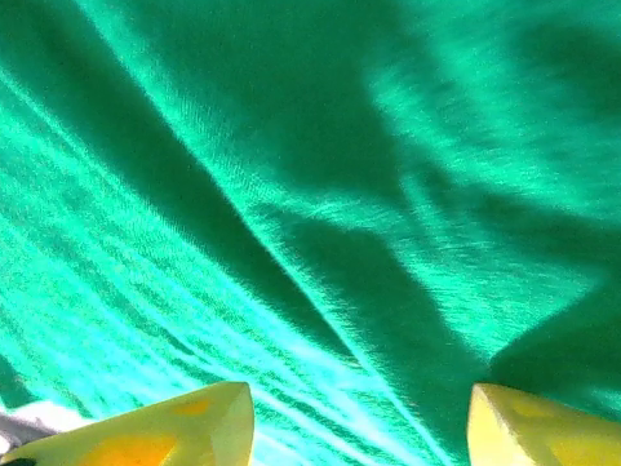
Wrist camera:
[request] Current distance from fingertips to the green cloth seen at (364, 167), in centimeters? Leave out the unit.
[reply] 4.7
